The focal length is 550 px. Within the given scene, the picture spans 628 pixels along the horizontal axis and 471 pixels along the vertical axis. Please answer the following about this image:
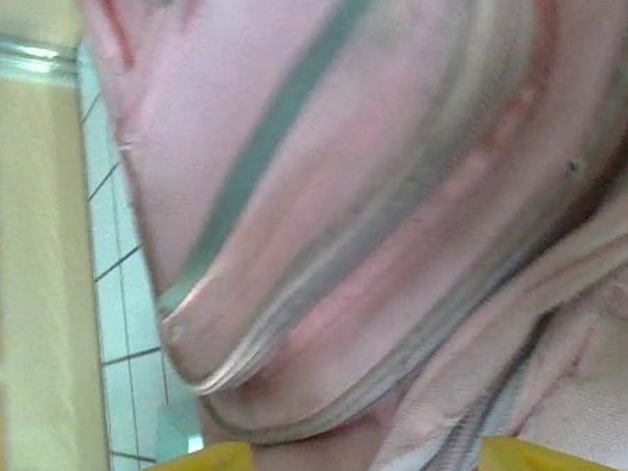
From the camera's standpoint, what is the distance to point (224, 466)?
7.9cm

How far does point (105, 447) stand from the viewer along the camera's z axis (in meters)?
0.647

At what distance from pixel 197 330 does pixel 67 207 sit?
0.609 meters

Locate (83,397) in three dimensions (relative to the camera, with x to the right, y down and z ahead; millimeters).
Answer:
(-291, 206, 705)

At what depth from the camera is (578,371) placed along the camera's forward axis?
0.114 metres

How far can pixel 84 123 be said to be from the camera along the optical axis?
2.316 feet

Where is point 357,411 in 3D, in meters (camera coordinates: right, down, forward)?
(0.014, 0.056, 0.173)

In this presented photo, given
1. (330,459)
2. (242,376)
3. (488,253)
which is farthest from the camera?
(242,376)

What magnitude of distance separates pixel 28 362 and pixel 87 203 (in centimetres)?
20.7

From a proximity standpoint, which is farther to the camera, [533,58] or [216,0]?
[216,0]

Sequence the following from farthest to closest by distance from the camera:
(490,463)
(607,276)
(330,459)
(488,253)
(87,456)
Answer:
(87,456), (330,459), (488,253), (607,276), (490,463)

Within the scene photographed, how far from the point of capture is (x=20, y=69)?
30.21 inches

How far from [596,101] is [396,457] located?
93 mm

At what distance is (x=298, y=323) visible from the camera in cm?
18.9

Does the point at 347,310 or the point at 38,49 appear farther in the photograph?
the point at 38,49

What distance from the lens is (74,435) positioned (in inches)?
27.14

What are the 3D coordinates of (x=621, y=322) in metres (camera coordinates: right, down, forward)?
(0.064, 0.018, 0.109)

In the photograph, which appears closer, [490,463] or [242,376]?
[490,463]

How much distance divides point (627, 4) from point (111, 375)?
2.066 ft

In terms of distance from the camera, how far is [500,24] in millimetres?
126

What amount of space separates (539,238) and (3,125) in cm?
78.3

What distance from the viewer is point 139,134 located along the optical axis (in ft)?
0.979
